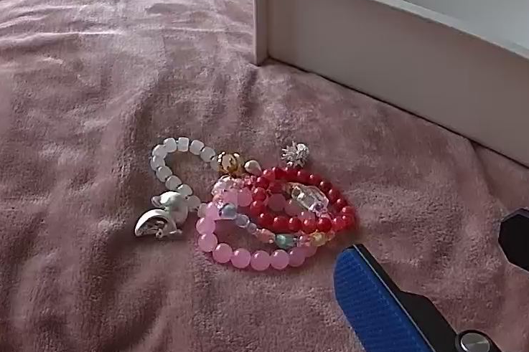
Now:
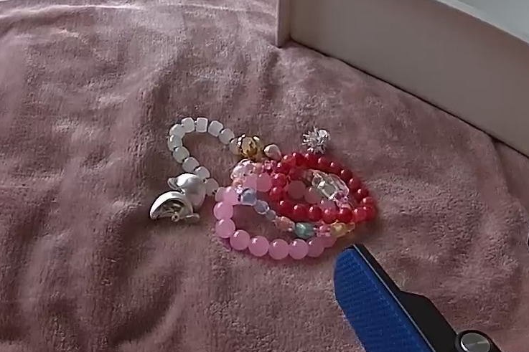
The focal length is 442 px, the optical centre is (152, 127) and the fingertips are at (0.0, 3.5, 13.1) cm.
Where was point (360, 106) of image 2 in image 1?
[338, 119]
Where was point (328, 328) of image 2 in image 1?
[311, 334]
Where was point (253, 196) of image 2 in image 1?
[234, 210]
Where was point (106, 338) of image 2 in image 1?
[95, 350]
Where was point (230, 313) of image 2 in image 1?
[214, 323]
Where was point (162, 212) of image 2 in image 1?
[147, 229]
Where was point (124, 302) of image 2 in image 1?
[111, 316]
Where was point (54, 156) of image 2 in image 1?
[42, 180]
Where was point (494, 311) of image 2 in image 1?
[479, 310]
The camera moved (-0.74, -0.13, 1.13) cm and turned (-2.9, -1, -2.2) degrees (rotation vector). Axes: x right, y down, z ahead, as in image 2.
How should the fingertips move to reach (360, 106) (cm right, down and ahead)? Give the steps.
In image 1: (338, 119)
Lens distortion: too large to triangulate
Depth ≈ 31.6 cm
Right of the camera ≈ 16.2 cm
Down from the camera ≈ -1.7 cm
From the fingertips = (right, down, depth) − fingertips = (16.2, -1.7, 31.6) − (0.0, 3.5, 13.1) = (16.2, -5.2, 18.5) cm
Would the fingertips close on that exact spot? no
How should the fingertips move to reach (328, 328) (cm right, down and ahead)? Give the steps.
In image 1: (311, 334)
Lens distortion: too large to triangulate
Depth ≈ 20.1 cm
Right of the camera ≈ 9.2 cm
Down from the camera ≈ 10.5 cm
From the fingertips = (right, down, depth) − fingertips = (9.2, 10.5, 20.1) − (0.0, 3.5, 13.1) = (9.2, 7.0, 7.0) cm
Would the fingertips close on that exact spot? no
